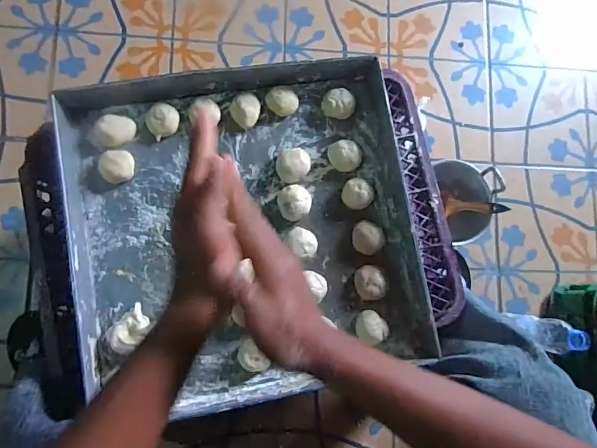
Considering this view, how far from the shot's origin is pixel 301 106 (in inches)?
24.64

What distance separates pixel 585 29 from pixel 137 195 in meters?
1.262

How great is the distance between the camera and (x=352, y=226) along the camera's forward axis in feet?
1.984

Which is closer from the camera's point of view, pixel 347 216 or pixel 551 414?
pixel 551 414

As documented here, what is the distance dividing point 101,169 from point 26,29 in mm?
550

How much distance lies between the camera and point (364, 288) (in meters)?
0.585

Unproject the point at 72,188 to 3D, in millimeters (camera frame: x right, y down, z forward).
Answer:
(-302, -46, 549)

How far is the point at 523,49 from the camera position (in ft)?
3.315

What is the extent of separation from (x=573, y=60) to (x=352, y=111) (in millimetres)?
918

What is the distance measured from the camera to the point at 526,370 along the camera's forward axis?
1.269 feet

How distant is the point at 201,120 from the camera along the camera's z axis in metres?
0.605

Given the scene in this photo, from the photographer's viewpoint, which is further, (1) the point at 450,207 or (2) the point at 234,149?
(1) the point at 450,207

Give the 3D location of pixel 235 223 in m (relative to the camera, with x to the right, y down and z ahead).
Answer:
(-0.048, -0.001, 0.312)

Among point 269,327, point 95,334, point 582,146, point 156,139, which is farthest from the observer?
point 582,146

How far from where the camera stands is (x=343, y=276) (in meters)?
0.597

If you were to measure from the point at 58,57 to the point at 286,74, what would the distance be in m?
0.577

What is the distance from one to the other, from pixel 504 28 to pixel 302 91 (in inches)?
27.15

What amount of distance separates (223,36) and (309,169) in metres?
0.493

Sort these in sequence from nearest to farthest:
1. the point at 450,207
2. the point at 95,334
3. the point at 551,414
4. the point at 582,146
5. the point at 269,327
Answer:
1. the point at 269,327
2. the point at 551,414
3. the point at 95,334
4. the point at 450,207
5. the point at 582,146

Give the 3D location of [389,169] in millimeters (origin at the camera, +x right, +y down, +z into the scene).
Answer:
(139, -82, 618)

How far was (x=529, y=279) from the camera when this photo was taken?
2.986 feet

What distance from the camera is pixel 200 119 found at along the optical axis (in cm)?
60.5

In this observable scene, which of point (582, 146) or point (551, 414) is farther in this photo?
point (582, 146)
